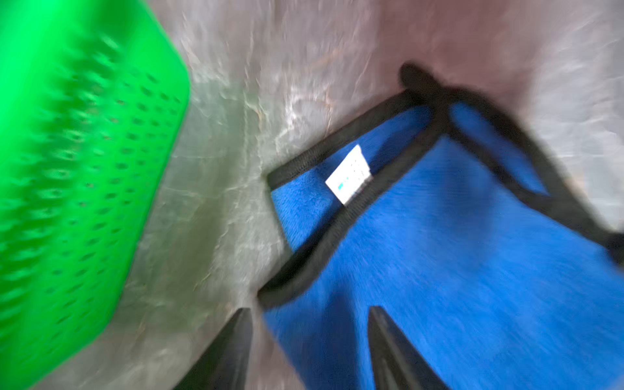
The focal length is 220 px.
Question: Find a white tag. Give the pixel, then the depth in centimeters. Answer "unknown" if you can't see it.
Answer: <349, 174>, 12.1 cm

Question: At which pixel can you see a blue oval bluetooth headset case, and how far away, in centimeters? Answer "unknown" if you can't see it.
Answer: unknown

